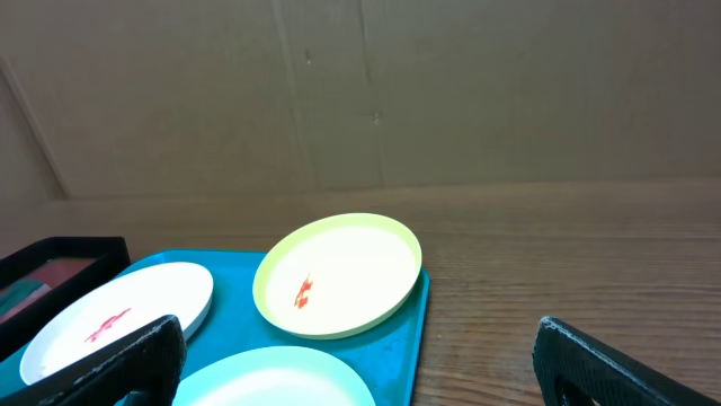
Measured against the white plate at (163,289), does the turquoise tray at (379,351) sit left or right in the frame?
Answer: right
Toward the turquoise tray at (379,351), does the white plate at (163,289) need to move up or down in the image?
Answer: down
